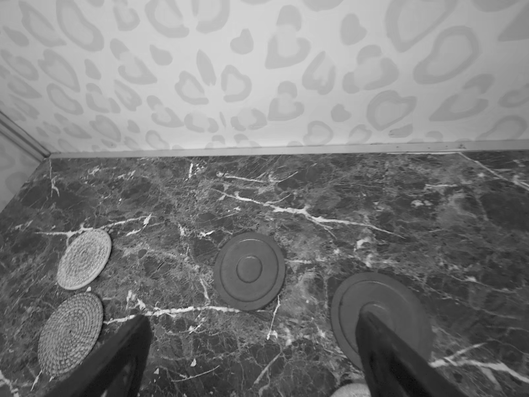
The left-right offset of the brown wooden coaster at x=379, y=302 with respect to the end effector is 6 inches to the right.
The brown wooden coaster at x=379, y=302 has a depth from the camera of 11 inches.
